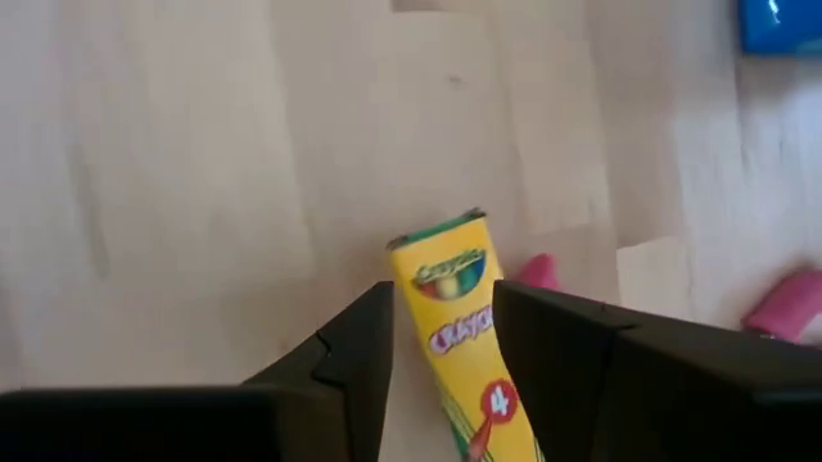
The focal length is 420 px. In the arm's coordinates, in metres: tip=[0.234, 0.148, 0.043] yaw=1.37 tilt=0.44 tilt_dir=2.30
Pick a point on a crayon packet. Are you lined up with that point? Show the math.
Crayon packet: at (457, 320)
Where the gripper would land: (416, 285)
Error right in the picture: about 0.014 m
Error up in the picture: about -0.012 m
Picture right, in the arm's axes = (cos(yaw), sin(yaw)) = (cos(1.37), sin(1.37)) = (0.199, 0.980)
Picture up, in the arm's axes = (-sin(yaw), cos(yaw)) = (-0.980, 0.199)
Move = error right * picture right + error up * picture up = 0.014 * (0.199, 0.980) + (-0.012) * (-0.980, 0.199) = (0.015, 0.011) m
Target = tip + move = (0.234, 0.148) + (0.015, 0.011) = (0.249, 0.159) m
Length of the move = sqrt(0.015^2 + 0.011^2) = 0.019 m
Lined up (within 0.02 m)? 0.019 < 0.02, so yes
